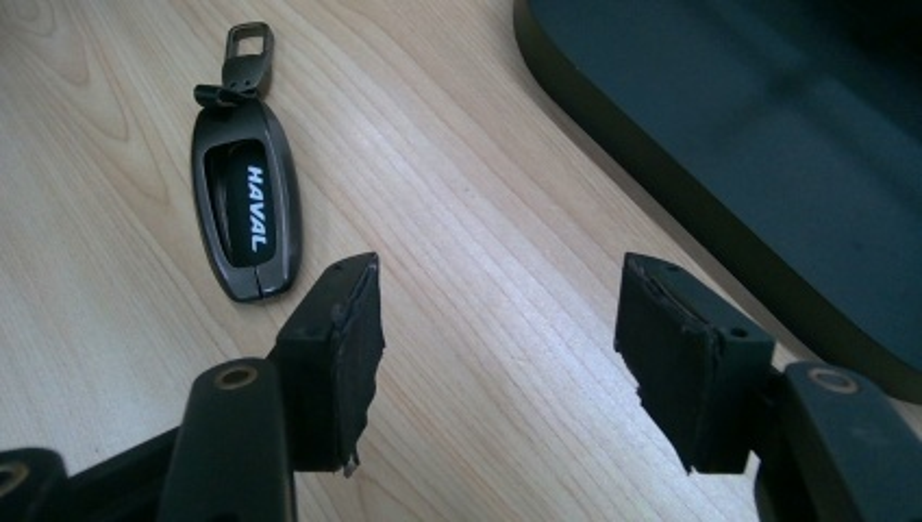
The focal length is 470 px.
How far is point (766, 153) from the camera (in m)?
0.214
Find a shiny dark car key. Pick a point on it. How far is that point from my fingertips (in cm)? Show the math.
Where the fingertips would meet: pixel (497, 288), depth ≈ 11.2 cm
Shiny dark car key: pixel (244, 183), depth ≈ 19.5 cm
Forward = object depth − fingertip depth = 19.5 − 11.2 = 8.3 cm
Right of the fingertips ≈ -9.8 cm
Down from the fingertips ≈ -3.8 cm
Straight-line distance = √(forward² + right² + down²) = √(8.3² + (-9.8)² + (-3.8)²) = 13.4 cm
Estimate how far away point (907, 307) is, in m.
0.194
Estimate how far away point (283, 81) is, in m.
0.224
